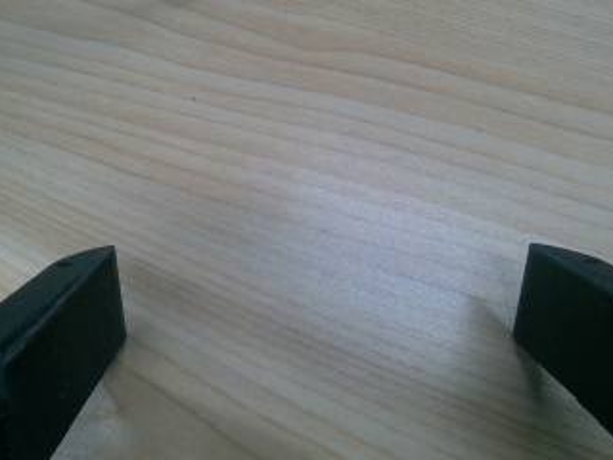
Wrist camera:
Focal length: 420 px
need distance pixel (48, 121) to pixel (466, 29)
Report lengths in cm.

18.0 cm

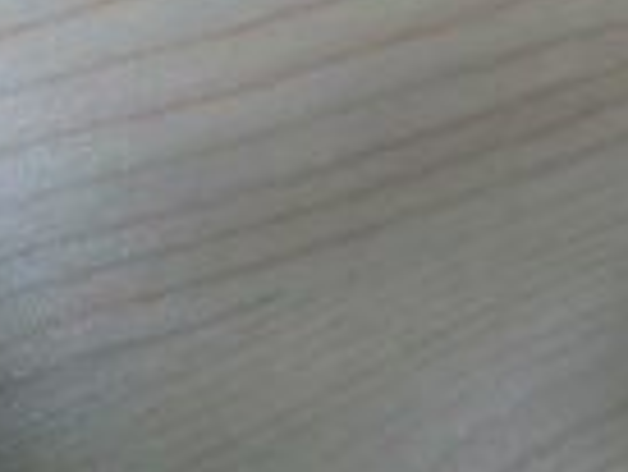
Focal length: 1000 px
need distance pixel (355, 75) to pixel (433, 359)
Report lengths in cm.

3.6 cm

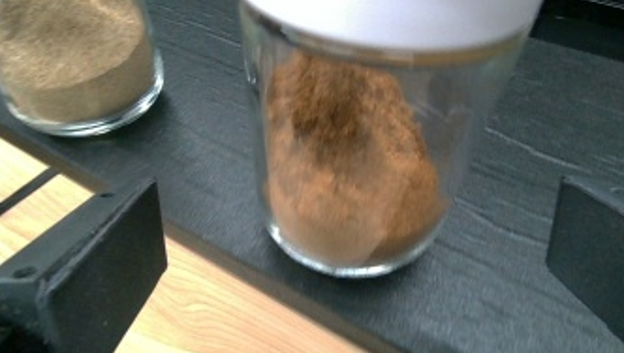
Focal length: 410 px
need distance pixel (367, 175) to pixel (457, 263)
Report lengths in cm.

4.9 cm

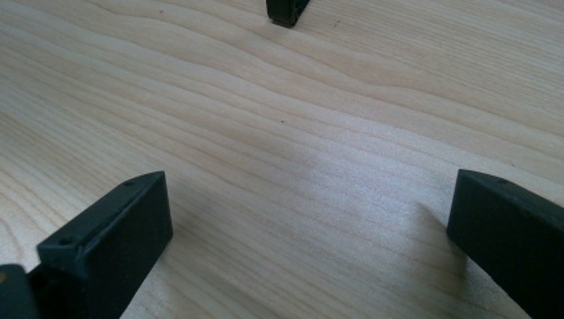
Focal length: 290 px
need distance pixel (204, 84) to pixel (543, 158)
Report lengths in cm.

16.7 cm

